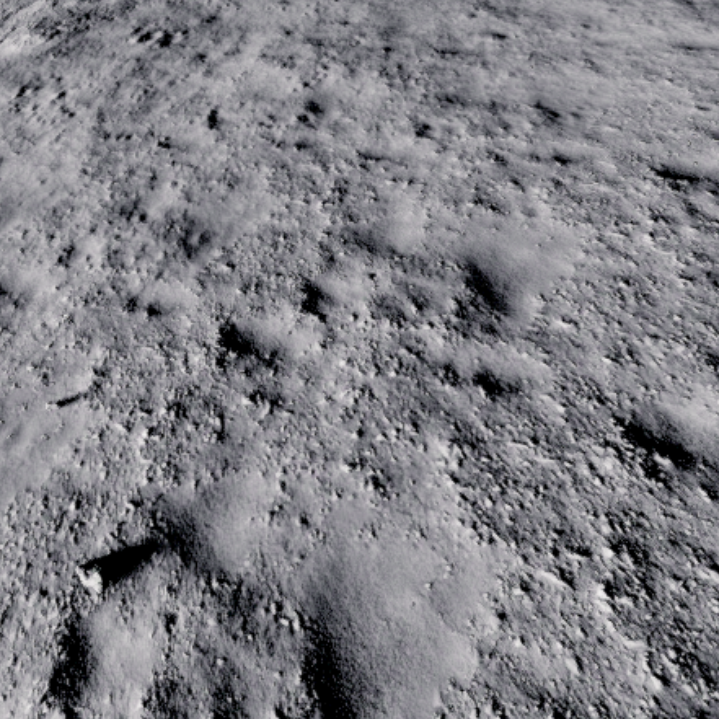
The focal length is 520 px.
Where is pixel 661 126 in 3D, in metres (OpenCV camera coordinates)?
(4.19, -3.26, 7.59)

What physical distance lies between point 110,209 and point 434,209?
5.21 m

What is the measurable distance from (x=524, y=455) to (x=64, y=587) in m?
3.93

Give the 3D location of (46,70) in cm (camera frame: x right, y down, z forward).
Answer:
(-866, -796, 1396)

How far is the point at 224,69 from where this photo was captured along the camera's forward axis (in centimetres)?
1186

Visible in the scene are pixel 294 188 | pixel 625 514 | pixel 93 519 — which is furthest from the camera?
pixel 294 188

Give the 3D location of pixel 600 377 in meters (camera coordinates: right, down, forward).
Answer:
(2.16, 0.16, 4.85)

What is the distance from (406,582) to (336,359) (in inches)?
92.3

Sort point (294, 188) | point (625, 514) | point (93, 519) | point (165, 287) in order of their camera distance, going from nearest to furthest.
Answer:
point (625, 514), point (93, 519), point (165, 287), point (294, 188)

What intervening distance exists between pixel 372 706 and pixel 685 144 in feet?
25.1

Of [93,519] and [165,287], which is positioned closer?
[93,519]

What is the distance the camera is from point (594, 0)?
11329mm

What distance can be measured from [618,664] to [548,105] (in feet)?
26.1

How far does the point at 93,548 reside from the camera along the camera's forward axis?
430 cm

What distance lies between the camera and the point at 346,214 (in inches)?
283

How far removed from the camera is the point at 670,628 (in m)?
3.46

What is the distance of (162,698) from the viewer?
3.49 meters

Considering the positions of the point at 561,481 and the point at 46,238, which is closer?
the point at 561,481

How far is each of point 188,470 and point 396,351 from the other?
234cm

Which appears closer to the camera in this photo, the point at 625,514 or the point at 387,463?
the point at 625,514

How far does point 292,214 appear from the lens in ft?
24.2

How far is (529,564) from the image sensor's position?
12.5 feet

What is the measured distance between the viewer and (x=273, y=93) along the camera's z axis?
10.4 m
